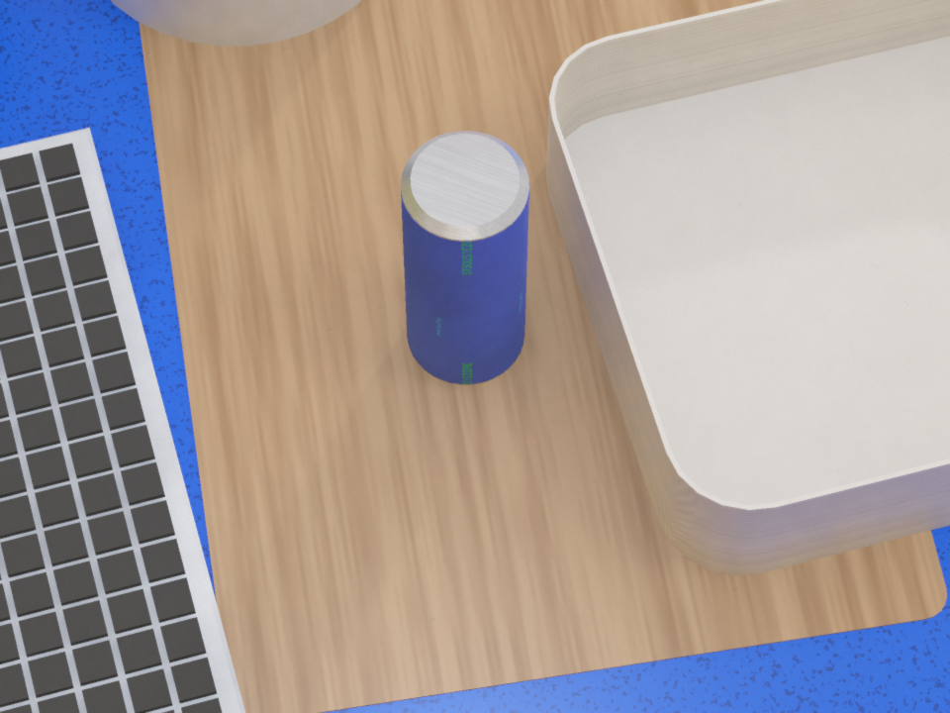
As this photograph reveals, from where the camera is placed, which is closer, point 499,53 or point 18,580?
point 18,580

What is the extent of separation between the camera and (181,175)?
4.440 ft

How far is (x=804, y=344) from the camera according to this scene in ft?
4.288

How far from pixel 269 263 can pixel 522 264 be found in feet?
0.490

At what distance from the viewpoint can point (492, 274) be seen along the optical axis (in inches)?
47.83

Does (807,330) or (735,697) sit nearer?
(735,697)

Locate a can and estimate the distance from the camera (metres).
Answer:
(465, 255), 1.196 metres

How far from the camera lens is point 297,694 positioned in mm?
1230

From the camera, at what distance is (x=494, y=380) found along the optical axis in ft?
4.270

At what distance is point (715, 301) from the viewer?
4.323 ft

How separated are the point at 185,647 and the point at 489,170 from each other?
0.237 m

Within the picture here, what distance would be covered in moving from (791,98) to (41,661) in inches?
17.35

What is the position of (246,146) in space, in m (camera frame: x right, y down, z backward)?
(-0.107, -0.098, -1.361)

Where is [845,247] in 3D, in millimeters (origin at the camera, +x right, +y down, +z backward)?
(170, -50, -1331)

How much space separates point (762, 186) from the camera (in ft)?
4.419

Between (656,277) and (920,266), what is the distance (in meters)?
0.121

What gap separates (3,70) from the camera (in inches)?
54.42
